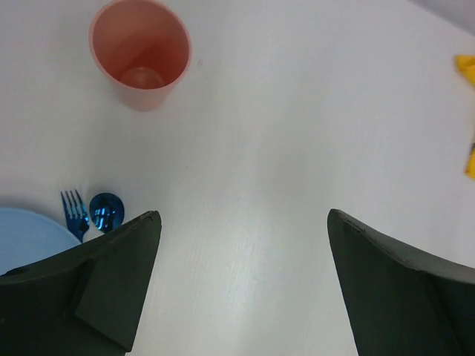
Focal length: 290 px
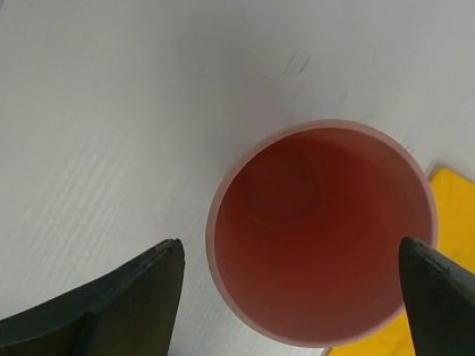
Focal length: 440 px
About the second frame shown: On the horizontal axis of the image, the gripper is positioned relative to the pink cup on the left.
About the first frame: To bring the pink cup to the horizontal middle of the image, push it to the right.
